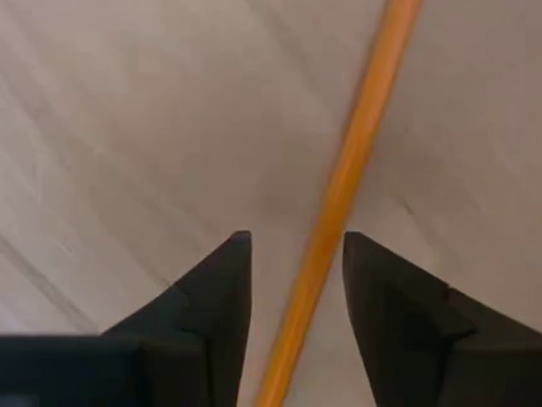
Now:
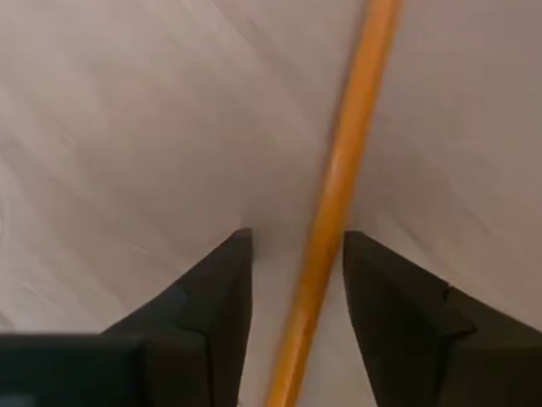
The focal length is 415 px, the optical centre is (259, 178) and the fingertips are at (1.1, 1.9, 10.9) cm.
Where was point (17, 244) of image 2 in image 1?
[47, 204]
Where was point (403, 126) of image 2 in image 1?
[414, 117]
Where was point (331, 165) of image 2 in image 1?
[342, 155]
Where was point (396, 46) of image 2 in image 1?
[413, 42]
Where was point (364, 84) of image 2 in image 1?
[380, 77]
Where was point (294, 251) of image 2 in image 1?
[301, 231]
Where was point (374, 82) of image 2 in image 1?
[392, 78]
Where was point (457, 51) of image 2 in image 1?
[470, 47]
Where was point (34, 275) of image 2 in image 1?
[62, 233]
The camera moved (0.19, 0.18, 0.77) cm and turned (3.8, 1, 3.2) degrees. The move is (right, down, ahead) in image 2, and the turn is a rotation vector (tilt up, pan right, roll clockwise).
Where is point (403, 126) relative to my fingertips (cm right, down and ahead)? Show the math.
Match in image 1: (414, 117)
Lens distortion: small
With the camera's turn undone = (414, 117) rotated by (-3.8, -1, -3.2) degrees = (402, 137)
Parallax in y = 137 - 126 = 11 px
Pixels from centre = 137 - 178 = -41 px
Depth = (focal length * move down - pixels from centre * move ahead) / parallax = (415 * 0.18 - (-41) * 0.77) / 11 = (74.7 - (-31.57)) / 11 = 106.27 / 11 = 9.7 cm
Right of the camera = (x - centre x) * depth / focal length = (403 - 259) * 9.7 / 415 = 3.4 cm
Down from the camera = (y - centre y) * depth / focal length = (126 - 178) * 9.7 / 415 = -1.2 cm
From the fingertips = (right, down, depth) - fingertips = (3.4, -1.2, 9.7) - (1.1, 1.9, 10.9) = (2.3, -3.1, -1.2) cm
Would the fingertips close on that exact spot? no
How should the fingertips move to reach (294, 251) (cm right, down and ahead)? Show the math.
Match in image 1: (301, 231)
Lens distortion: small
With the camera's turn undone = (301, 231) rotated by (-3.8, -1, -3.2) degrees = (298, 257)
Parallax in y = 257 - 251 = 6 px, too small to triangulate
Depth by eye ~ 10.7 cm
Right of the camera = (x - centre x) * depth / focal length = (294 - 259) * 10.7 / 415 = 0.9 cm
Down from the camera = (y - centre y) * depth / focal length = (251 - 178) * 10.7 / 415 = 1.9 cm
From the fingertips = (right, down, depth) - fingertips = (0.9, 1.9, 10.7) - (1.1, 1.9, 10.9) = (-0.2, 0.0, -0.2) cm
Would the fingertips close on that exact spot? yes
